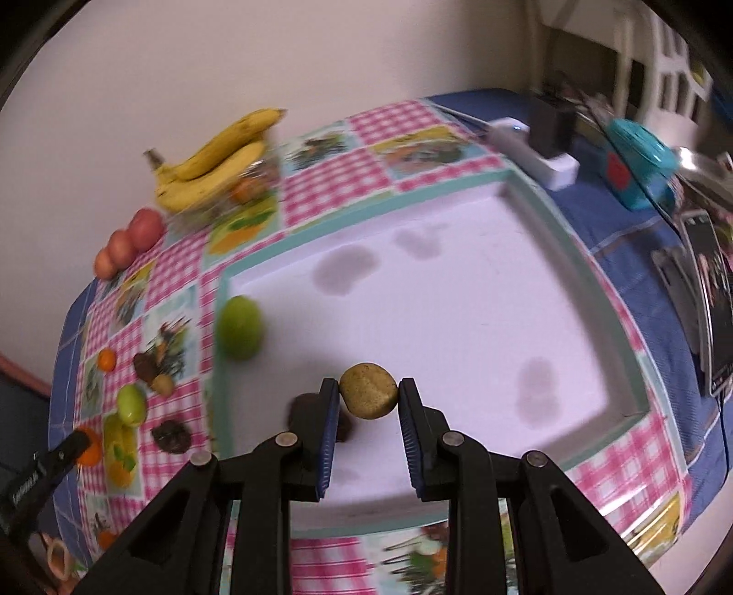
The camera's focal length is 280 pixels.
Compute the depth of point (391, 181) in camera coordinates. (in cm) around 26.7 centimetres
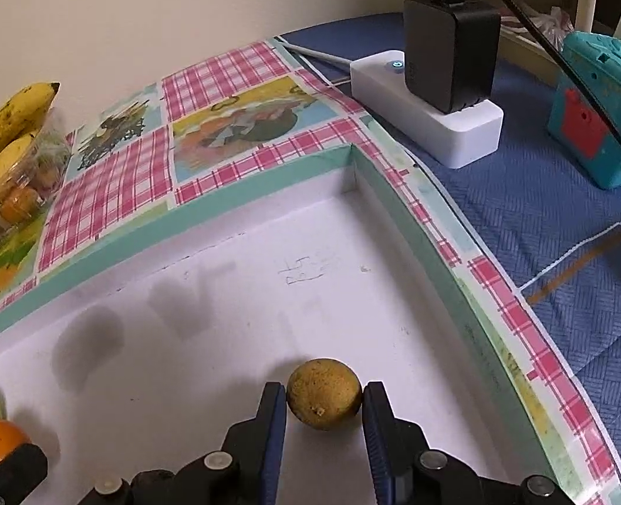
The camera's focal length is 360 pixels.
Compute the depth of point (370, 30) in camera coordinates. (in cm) around 35.2 centimetres
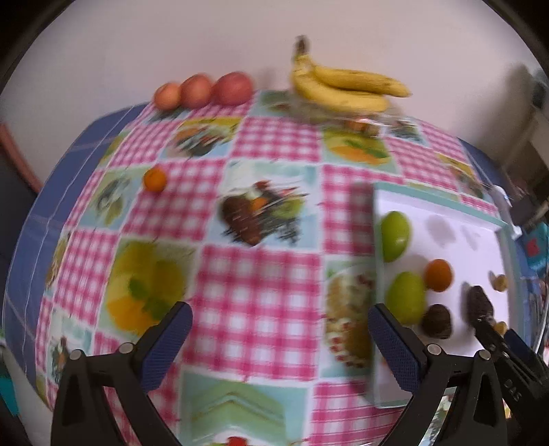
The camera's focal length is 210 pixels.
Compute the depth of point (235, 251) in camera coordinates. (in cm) around 20.7 centimetres
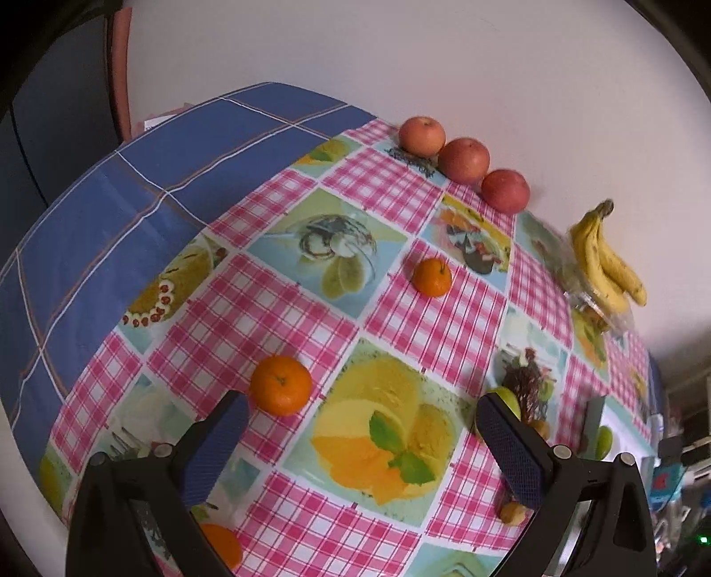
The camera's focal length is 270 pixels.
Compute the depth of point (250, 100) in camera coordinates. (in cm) around 34.9 centimetres
